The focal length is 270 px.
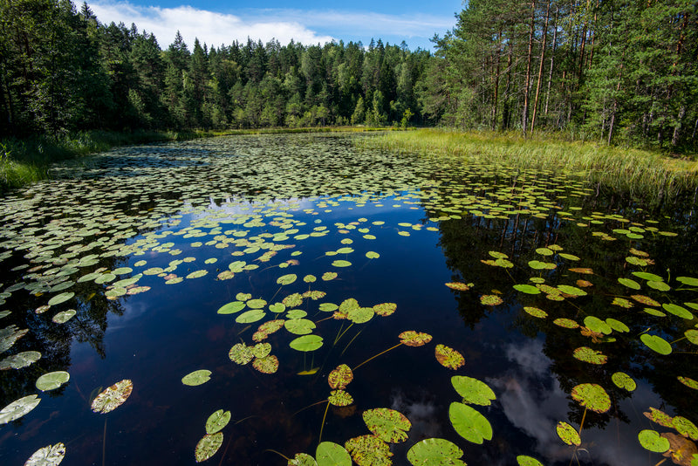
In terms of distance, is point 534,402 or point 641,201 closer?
point 534,402

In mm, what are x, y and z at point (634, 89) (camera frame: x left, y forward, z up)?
(-13236, 12297, 6648)

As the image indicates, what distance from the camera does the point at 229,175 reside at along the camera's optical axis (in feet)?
29.0

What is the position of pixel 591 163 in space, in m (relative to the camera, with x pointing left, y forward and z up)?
(-8.12, 8.87, 2.32)

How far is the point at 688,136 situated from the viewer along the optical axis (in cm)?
1291

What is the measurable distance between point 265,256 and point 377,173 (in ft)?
20.9

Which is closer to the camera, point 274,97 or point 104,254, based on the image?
point 104,254

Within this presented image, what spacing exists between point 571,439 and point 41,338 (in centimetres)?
361

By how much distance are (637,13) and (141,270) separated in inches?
821

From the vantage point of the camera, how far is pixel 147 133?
28859mm

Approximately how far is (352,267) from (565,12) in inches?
928

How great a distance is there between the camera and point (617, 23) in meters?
14.1

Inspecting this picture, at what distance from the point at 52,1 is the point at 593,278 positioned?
76.6 ft

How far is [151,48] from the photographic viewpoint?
42.4 m

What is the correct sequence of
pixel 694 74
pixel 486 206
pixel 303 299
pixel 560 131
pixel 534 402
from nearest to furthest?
pixel 534 402
pixel 303 299
pixel 486 206
pixel 694 74
pixel 560 131

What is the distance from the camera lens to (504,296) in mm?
2506

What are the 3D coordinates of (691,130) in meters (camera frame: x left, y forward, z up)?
(-16.72, 12.96, 5.01)

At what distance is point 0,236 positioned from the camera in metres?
3.96

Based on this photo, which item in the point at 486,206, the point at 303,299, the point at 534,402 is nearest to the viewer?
the point at 534,402

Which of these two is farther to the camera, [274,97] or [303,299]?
[274,97]

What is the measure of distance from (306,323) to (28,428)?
62.7 inches

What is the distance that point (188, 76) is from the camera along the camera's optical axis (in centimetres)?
4938

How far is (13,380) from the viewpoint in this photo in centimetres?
171
